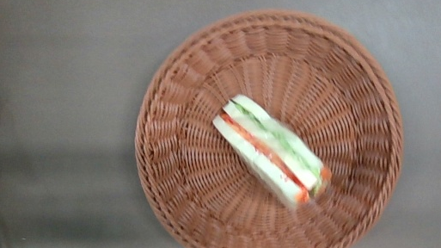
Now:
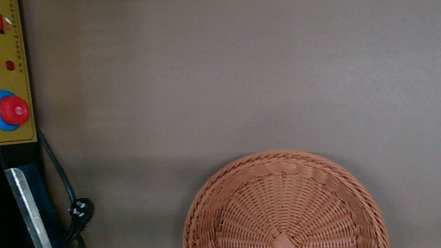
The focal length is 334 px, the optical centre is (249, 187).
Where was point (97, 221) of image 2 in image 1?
[5, 135]
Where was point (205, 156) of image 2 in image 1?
[159, 33]
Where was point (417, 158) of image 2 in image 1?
[431, 33]
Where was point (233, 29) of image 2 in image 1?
out of view
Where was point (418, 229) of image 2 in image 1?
[426, 126]
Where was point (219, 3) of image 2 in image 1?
out of view
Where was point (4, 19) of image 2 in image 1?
out of view
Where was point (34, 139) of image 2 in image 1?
out of view
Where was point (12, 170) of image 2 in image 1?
out of view
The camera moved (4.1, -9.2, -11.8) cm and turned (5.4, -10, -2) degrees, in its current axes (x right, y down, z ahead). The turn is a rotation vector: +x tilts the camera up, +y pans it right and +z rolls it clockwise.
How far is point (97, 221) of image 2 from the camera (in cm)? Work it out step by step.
Same point in image 1: (5, 135)
Lens distortion: small
Corrected for the turn = (5, 135) rotated by (-5.4, 10, 2) degrees = (88, 164)
Parallax in y = 164 − 221 = -57 px
Pixels from centre = 164 − 187 = -23 px
Depth = (focal length × move down − pixels from centre × move ahead) ÷ parallax = (334 × (-9.2) − (-23) × (-11.8)) ÷ (-57) = (-3072.8 − 271.4) ÷ (-57) = -3344.2 ÷ (-57) = 58.7 cm
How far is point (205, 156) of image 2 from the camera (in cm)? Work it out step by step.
Same point in image 1: (159, 33)
Lens distortion: small
Corrected for the turn = (159, 33) rotated by (-5.4, 10, 2) degrees = (226, 72)
Parallax in y = 72 − 156 = -84 px
Pixels from centre = 72 − 187 = -115 px
Depth = (focal length × move down − pixels from centre × move ahead) ÷ parallax = (334 × (-9.2) − (-115) × (-11.8)) ÷ (-84) = (-3072.8 − 1357) ÷ (-84) = -4429.8 ÷ (-84) = 52.7 cm
